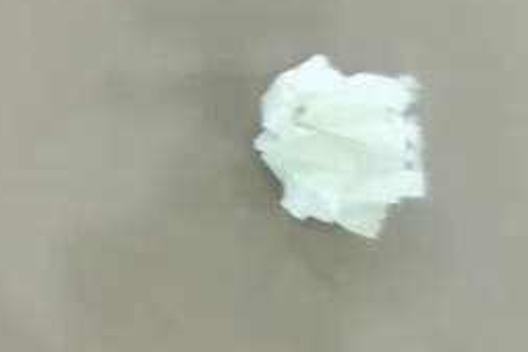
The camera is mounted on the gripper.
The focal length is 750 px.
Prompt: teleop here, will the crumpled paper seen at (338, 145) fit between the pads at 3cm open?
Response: No

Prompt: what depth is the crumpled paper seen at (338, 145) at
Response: 28.9cm

